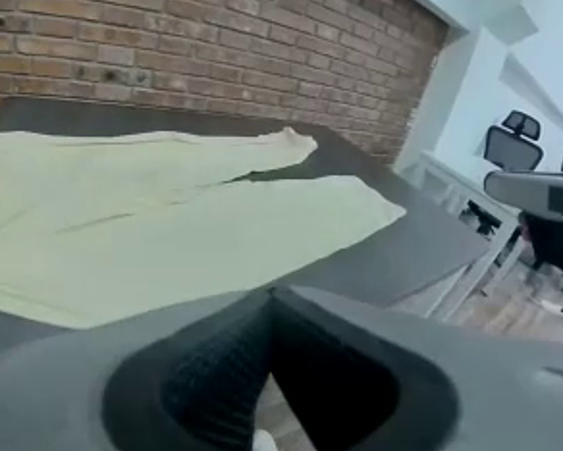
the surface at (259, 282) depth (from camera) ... 16.3 in.
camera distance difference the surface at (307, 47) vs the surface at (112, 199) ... 20.2 in.
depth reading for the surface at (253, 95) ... 38.1 in.
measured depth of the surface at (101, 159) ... 20.6 in.
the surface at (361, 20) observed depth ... 37.7 in.
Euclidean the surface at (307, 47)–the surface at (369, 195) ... 24.6 in.
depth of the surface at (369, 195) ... 29.2 in.
